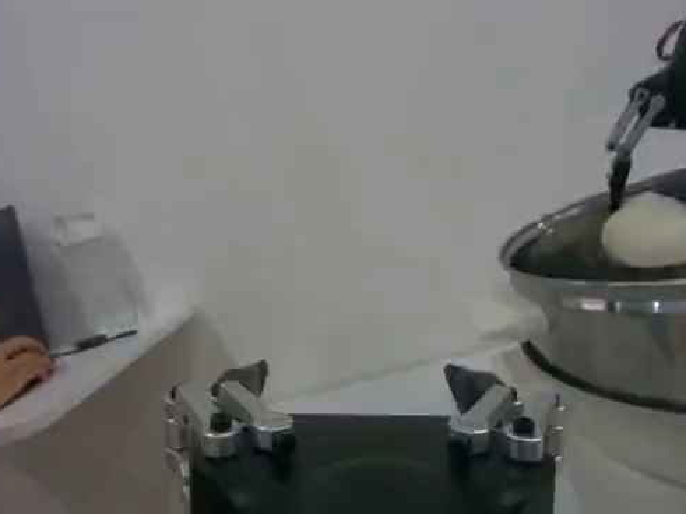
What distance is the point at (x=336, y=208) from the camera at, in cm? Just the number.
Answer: 71.0
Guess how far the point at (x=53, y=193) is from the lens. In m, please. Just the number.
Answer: 0.772
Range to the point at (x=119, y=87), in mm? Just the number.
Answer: 710
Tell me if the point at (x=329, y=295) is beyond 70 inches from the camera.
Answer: no
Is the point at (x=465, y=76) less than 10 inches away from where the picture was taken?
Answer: no
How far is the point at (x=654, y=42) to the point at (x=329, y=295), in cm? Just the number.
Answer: 55.8
